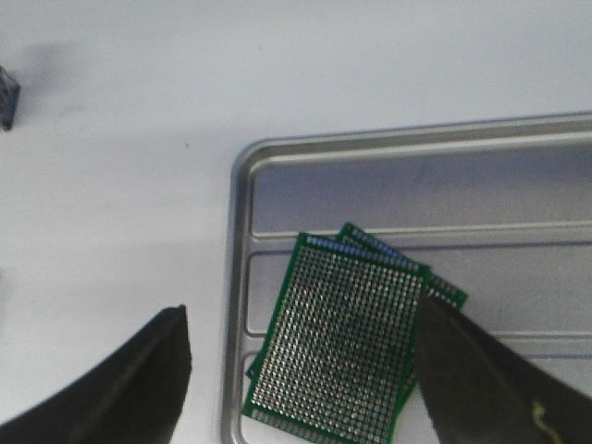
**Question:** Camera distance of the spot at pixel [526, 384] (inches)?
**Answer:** 2.9 inches.

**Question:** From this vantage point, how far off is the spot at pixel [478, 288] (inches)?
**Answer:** 7.6 inches.

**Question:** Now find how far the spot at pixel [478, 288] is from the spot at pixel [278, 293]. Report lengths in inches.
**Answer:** 3.4 inches.

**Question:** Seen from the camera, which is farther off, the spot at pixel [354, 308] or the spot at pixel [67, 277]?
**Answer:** The spot at pixel [67, 277].

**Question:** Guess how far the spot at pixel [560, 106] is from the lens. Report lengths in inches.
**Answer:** 8.6 inches.

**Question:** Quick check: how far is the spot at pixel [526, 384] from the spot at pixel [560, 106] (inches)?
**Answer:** 7.3 inches.

